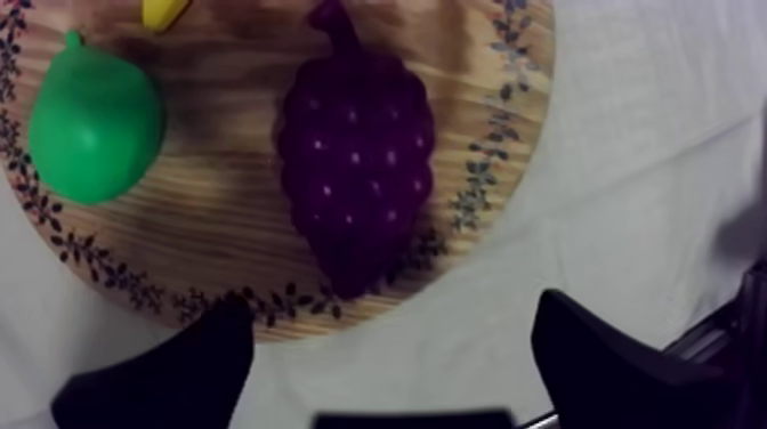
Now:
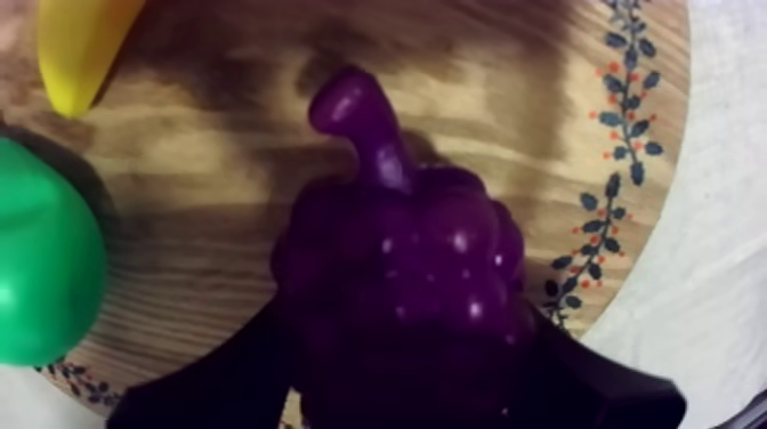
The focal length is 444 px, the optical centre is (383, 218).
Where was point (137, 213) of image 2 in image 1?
[182, 109]
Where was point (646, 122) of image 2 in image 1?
[525, 49]
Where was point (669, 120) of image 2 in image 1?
[542, 48]
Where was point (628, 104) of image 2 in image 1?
[510, 37]
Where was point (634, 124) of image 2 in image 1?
[516, 50]
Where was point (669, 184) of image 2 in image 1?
[548, 91]
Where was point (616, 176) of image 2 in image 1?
[508, 84]
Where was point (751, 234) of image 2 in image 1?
[640, 150]
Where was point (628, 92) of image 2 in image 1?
[509, 30]
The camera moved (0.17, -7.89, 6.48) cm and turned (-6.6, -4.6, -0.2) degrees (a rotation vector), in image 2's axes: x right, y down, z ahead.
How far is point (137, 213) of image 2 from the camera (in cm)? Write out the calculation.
Same point in image 1: (182, 109)
Lens distortion: too large to triangulate
Estimated depth ~ 14.1 cm
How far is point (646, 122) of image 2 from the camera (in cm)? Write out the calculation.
Same point in image 1: (525, 49)
Lens distortion: too large to triangulate
Estimated depth ~ 12.7 cm
